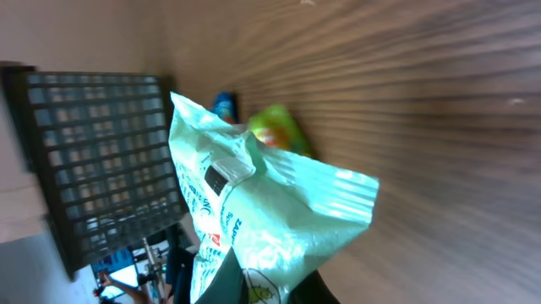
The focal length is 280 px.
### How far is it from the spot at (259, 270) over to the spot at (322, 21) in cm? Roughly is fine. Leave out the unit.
19

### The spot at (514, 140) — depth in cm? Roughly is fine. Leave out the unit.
12

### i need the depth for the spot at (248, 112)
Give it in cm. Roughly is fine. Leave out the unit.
34

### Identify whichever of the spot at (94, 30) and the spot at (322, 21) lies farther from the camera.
spot at (94, 30)

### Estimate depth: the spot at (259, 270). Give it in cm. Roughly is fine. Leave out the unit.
7

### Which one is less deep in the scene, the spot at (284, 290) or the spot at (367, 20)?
spot at (284, 290)

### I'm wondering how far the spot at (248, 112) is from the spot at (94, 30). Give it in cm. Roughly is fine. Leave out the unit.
70

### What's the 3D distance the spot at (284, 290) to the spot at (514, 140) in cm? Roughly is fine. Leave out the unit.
13

